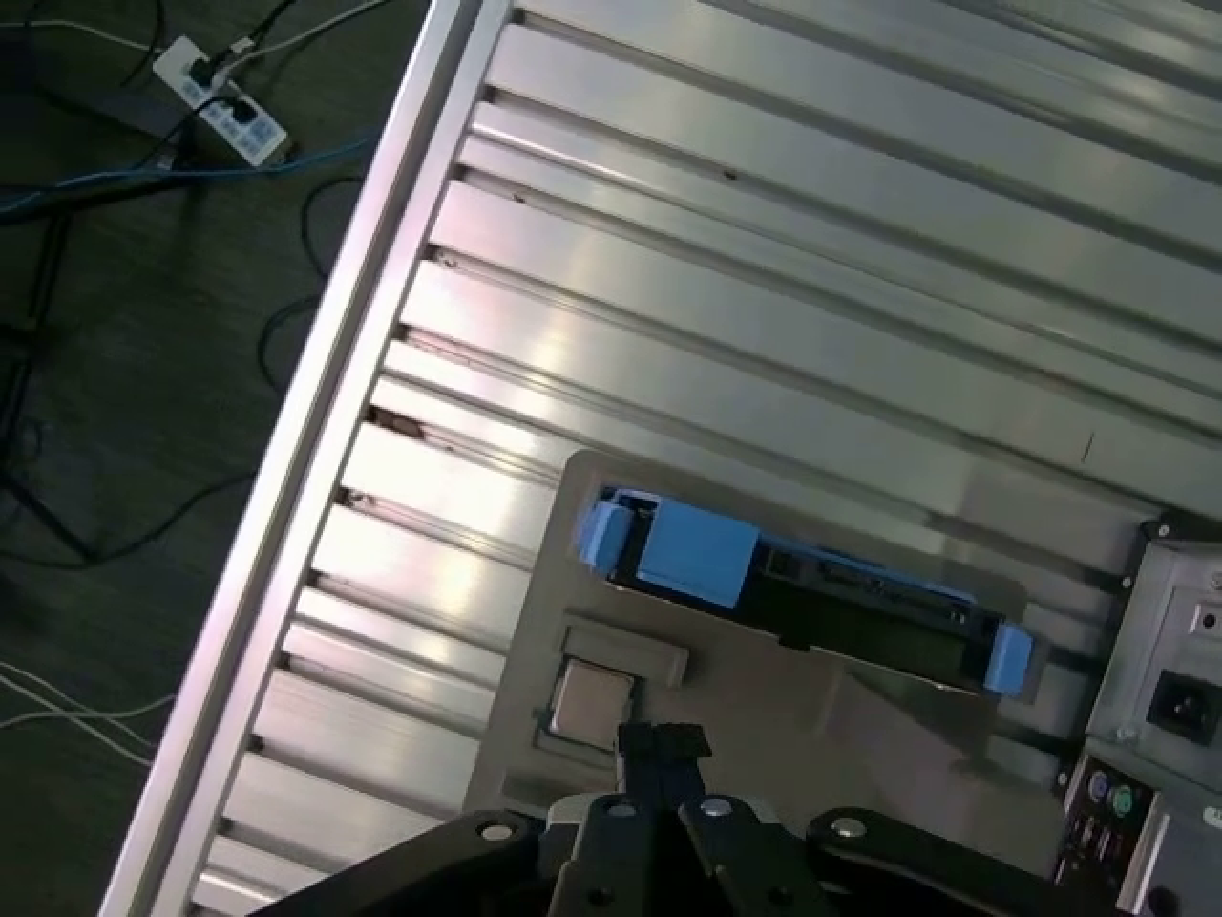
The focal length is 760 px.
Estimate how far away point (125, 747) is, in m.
1.16
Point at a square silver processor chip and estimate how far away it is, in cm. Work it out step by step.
Pixel: (592, 698)
Opposite edges: (580, 742), (602, 667)
Apparent size = √((602 − 580)² + (742 − 667)²) = 78 px
Actual size ≈ 3.3 cm
Depth = focal length × actual size ÷ apparent size = 760 × 3.3 ÷ 78 = 32.2 cm
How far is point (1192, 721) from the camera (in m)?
0.30
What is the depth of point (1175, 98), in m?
0.36
